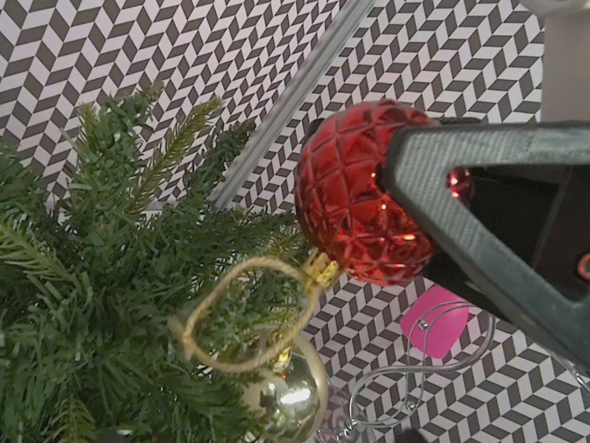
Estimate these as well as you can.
I wonder if the spot at pixel (518, 376) is further away from the camera than the spot at pixel (23, 299). (yes/no) Yes.
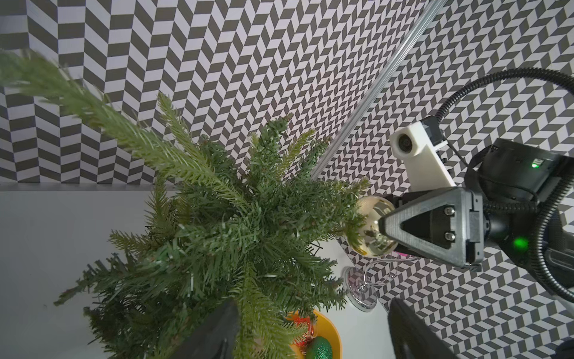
I wonder if the spot at pixel (497, 331) is further away from the camera than the spot at pixel (147, 44). (yes/no) Yes.
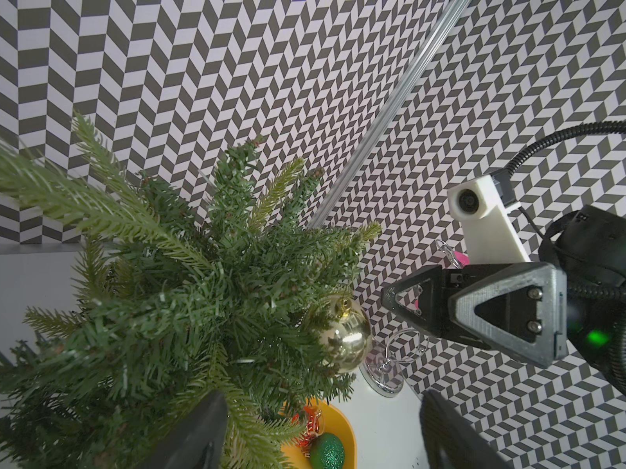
I wonder if the spot at pixel (517, 257) is further away from the camera than the spot at pixel (412, 413). (yes/no) No.
